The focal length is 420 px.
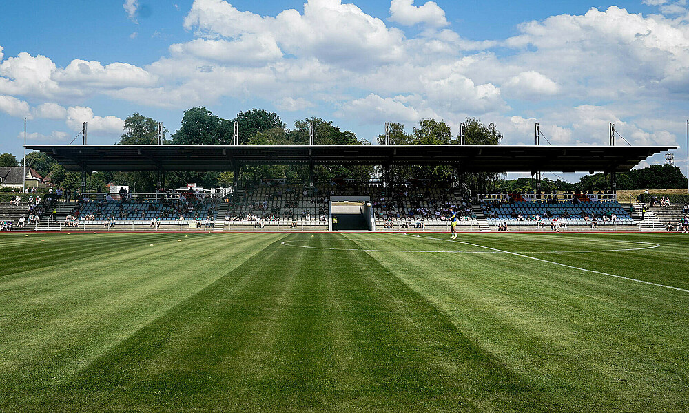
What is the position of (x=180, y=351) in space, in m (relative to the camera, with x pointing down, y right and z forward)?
(1.56, -1.76, 4.45)

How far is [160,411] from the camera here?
325 cm

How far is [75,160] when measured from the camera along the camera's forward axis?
157ft

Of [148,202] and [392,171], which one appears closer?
[148,202]

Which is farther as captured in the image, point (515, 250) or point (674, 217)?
point (674, 217)

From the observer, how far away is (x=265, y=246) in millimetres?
17891

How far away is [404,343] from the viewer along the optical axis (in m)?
4.71

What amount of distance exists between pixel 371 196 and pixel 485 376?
155 ft

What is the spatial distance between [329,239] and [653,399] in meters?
21.7

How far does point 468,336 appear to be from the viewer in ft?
16.2

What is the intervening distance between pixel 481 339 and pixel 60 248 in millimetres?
16503

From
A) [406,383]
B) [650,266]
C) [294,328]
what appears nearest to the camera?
[406,383]

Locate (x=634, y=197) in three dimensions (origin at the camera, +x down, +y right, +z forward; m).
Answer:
(-1.18, 36.90, 52.75)

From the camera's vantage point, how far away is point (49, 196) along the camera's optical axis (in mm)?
49719

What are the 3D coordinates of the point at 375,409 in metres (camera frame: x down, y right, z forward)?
(1.62, 0.25, 3.31)

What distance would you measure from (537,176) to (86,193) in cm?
5486

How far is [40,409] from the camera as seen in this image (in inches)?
129

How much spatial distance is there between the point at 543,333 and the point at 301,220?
1596 inches

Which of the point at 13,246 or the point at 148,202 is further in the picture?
the point at 148,202

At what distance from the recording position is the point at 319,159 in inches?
1946

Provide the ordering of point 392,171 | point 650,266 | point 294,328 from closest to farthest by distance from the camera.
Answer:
point 294,328
point 650,266
point 392,171

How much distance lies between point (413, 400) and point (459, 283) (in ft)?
17.7

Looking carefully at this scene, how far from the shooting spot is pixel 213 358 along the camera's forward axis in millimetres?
4254
